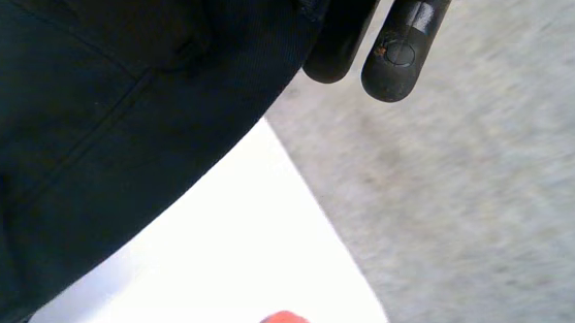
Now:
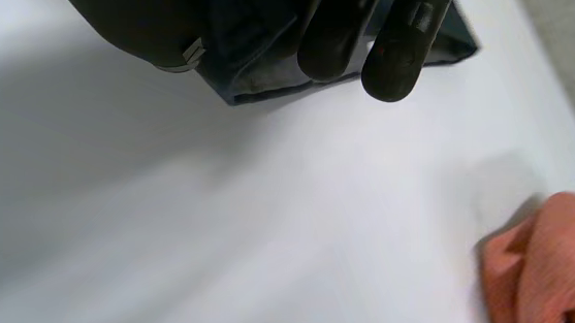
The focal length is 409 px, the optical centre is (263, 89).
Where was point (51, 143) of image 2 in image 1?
out of view
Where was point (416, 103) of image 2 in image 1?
[131, 262]
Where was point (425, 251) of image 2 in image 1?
out of view
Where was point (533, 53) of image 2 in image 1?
[284, 178]
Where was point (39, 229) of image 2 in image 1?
out of view
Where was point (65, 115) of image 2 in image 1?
out of view
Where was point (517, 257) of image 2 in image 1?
out of view
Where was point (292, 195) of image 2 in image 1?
out of view
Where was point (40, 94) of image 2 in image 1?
out of view
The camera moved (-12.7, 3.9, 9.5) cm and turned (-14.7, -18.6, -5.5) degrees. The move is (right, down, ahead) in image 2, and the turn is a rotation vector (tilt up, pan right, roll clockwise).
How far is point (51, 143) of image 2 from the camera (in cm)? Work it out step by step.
In image 1: out of view, so can't triangulate
Estimated depth ≈ 16.5 cm
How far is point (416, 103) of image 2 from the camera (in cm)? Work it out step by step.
In image 1: (131, 262)
Lens distortion: small
Without the rotation = (131, 262) rotated by (14.7, 18.6, 5.5) degrees = (263, 136)
Disparity in x = 263 - 416 = -153 px
Pixels from centre = 263 - 263 = 0 px
Depth = (focal length * move right - pixels from centre * move ahead) / disparity = (409 * (-12.7) - 0 * 9.5) / (-153) = (-5194.3 - 0) / (-153) = -5194.3 / (-153) = 33.9 cm
